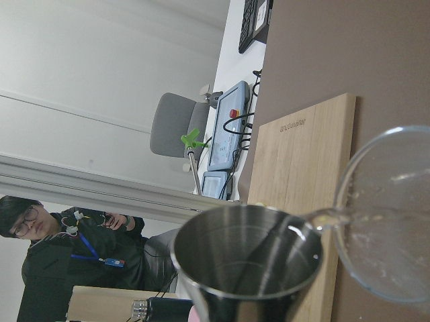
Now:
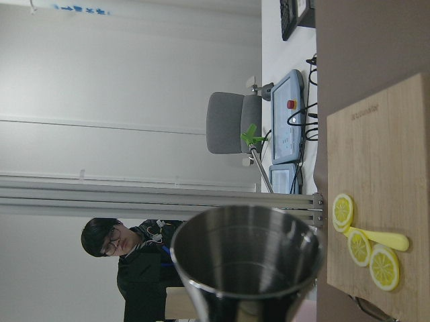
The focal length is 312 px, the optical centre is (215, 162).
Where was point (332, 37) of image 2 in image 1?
[278, 51]
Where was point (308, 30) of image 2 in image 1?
[262, 45]
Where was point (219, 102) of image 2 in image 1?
[169, 103]
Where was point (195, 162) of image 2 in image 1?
[135, 159]
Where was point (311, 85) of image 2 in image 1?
[254, 97]
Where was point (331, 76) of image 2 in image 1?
[271, 88]
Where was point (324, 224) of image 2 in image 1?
hidden
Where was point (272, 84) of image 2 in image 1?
[221, 92]
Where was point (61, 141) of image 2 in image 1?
out of view
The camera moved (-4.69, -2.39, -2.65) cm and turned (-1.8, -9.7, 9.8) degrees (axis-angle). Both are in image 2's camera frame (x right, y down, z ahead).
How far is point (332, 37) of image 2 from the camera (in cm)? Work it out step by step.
In image 1: (278, 51)
Lens distortion: small
With the camera's turn undone = (278, 51) rotated by (1.8, 9.7, -9.8) degrees = (314, 20)
Parallax in x = 314 - 332 = -18 px
Pixels from centre = 314 - 215 = 99 px
Depth = (focal length * move right - pixels from centre * move ahead) / parallax = (312 * (-4.69) - 99 * (-2.65)) / (-18) = (-1463.28 - (-262.35)) / (-18) = -1200.93 / (-18) = 66.7 cm
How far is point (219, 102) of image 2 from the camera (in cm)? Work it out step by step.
In image 1: (169, 103)
Lens distortion: small
With the camera's turn undone = (169, 103) rotated by (1.8, 9.7, -9.8) degrees = (212, 98)
Parallax in x = 212 - 219 = -7 px, too small to triangulate
Estimated depth ~ 217.2 cm
